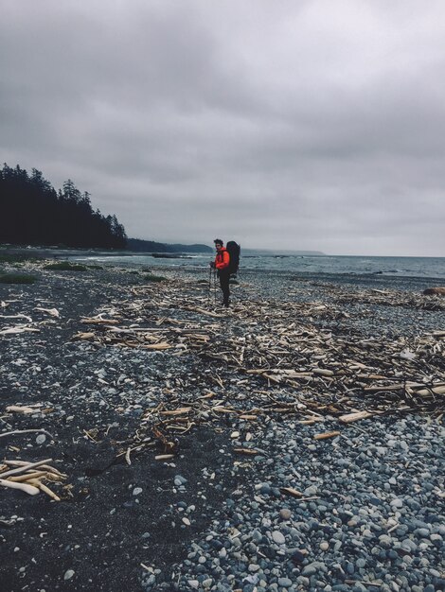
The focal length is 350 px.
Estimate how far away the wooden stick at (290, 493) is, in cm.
505.9
